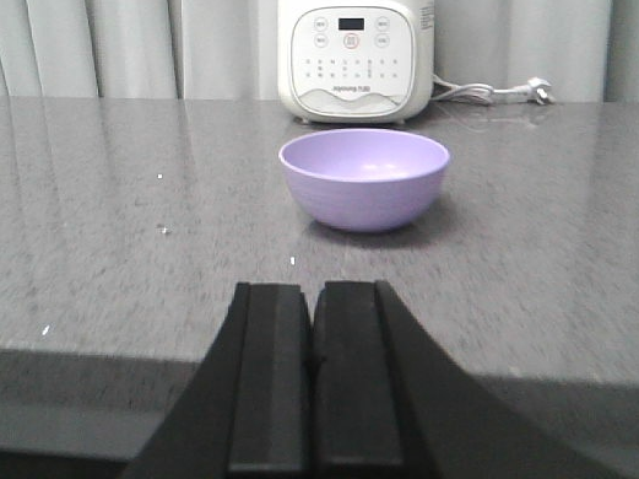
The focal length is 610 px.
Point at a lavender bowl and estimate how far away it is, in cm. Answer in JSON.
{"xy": [324, 165], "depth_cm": 52.3}
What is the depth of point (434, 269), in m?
0.413
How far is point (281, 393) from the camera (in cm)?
8.3
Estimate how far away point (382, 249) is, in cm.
44.3
